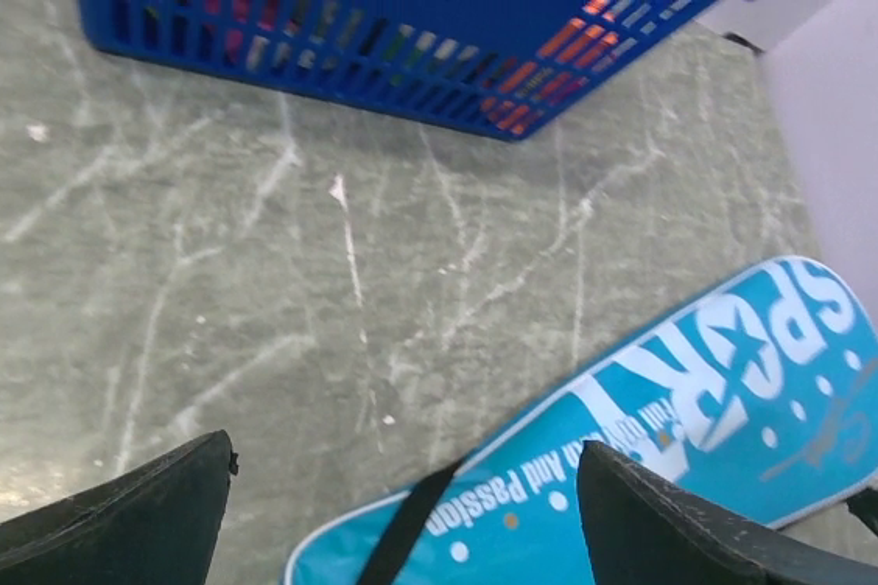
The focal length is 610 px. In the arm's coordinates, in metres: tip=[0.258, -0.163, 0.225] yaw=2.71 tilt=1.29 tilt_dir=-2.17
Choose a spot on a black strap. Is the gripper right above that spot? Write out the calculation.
Black strap: pixel (386, 560)
Where the gripper would land: (220, 533)
Error right in the image ≈ 0.080 m
Error up in the image ≈ -0.013 m
Image right, in the arm's axes = (cos(yaw), sin(yaw)) = (cos(2.71), sin(2.71)) = (-0.908, 0.418)
Image up, in the arm's axes = (-sin(yaw), cos(yaw)) = (-0.418, -0.908)
Move = error right × image right + error up × image up = 0.080 × (-0.908, 0.418) + (-0.013) × (-0.418, -0.908) = (-0.067, 0.045) m
Goal = tip + move = (0.258, -0.163) + (-0.067, 0.045) = (0.191, -0.118) m
Distance to move = √((-0.067)² + 0.045²) = 0.081 m
Lined up (within 0.02 m)? 0.081 ≥ 0.02, so no
